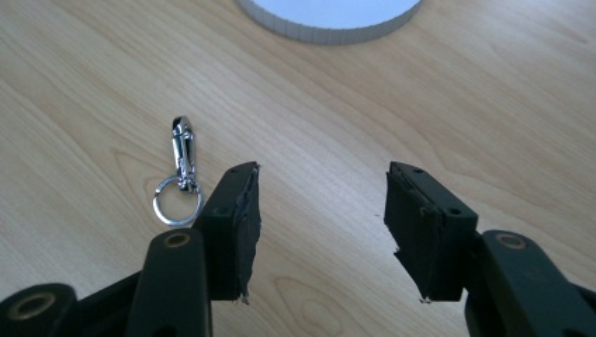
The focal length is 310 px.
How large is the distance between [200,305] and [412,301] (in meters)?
0.154

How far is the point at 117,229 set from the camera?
0.586 feet

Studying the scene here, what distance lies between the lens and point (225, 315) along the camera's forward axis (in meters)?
0.166

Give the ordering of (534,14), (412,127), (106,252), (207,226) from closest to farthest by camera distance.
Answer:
(207,226) < (106,252) < (412,127) < (534,14)

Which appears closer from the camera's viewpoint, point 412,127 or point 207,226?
point 207,226

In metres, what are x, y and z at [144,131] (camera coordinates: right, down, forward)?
(-0.100, -0.024, 0.199)

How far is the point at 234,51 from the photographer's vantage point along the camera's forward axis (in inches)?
8.69

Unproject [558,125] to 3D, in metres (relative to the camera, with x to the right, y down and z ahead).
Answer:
(0.180, -0.029, 0.209)

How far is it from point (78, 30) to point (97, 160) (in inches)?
4.26

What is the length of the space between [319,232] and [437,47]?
0.165 m

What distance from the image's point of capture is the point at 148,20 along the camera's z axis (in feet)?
0.747

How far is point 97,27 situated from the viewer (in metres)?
0.224

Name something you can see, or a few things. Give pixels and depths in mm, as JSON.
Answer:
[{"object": "key clip", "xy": [179, 184], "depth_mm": 175}]

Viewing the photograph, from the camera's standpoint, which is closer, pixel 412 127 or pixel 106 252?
pixel 106 252

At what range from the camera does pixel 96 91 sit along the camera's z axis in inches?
8.16

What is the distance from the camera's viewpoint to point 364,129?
8.03 inches

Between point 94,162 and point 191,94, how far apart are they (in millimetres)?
74

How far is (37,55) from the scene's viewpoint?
0.215 meters
